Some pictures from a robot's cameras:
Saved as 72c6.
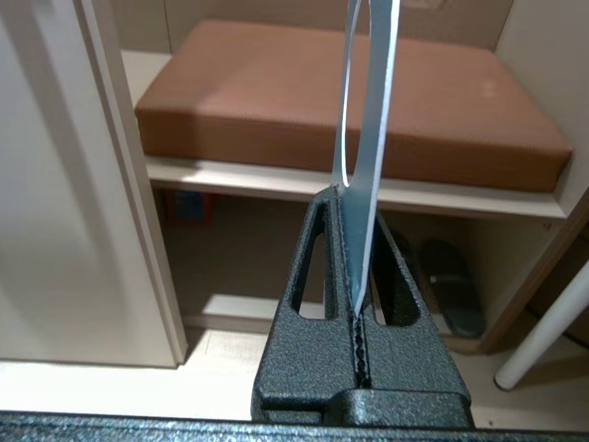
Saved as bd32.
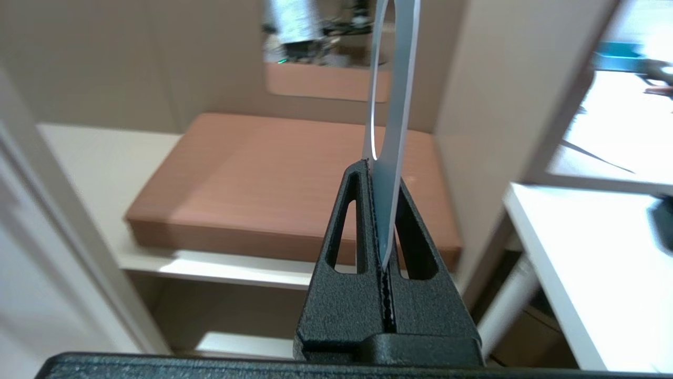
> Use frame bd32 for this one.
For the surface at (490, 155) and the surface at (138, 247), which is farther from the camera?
the surface at (138, 247)
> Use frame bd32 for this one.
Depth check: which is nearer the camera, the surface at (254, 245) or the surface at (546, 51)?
the surface at (546, 51)
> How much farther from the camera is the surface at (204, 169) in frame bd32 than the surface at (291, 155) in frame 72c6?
0.145 m
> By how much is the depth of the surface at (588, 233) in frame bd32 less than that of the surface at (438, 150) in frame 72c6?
0.185 m
